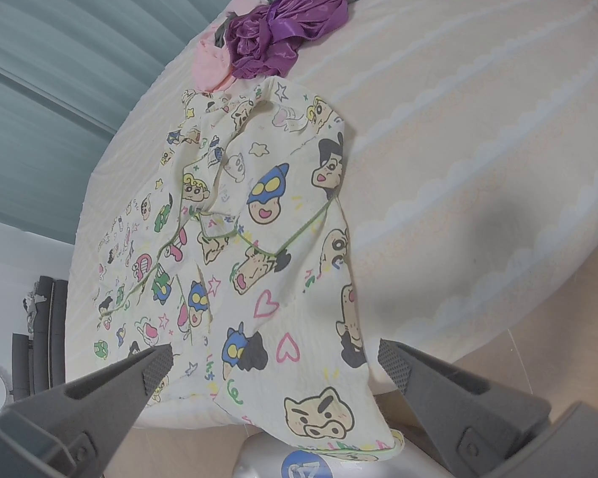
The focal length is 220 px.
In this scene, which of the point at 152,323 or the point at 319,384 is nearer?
the point at 319,384

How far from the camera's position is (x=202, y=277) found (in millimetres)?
225

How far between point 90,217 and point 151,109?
1.796 feet

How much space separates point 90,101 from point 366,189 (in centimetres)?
184.4

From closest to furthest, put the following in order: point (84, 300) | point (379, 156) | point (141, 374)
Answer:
point (141, 374), point (379, 156), point (84, 300)

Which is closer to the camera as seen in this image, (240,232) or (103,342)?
(240,232)

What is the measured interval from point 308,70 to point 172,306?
36.8 centimetres

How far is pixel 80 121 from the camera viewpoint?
37.47 inches

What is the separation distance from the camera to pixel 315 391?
0.457ft

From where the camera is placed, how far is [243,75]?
32.6 cm

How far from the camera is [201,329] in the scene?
8.25 inches

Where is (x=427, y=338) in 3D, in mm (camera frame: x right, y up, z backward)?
(89, -67, -133)

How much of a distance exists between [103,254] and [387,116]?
64.5cm

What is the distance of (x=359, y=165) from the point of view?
0.188m

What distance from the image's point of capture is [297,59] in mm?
279

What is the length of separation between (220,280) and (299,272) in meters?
0.087

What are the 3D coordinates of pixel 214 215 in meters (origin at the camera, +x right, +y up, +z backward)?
(-0.100, 0.028, -0.247)

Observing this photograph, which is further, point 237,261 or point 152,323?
point 152,323

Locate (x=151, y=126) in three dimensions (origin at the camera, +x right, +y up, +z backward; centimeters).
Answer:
(-45.3, 35.9, -54.2)

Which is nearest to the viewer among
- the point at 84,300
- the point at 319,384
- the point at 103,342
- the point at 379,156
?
the point at 319,384

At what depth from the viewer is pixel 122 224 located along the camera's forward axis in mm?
392

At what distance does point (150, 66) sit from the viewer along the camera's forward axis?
0.962 metres
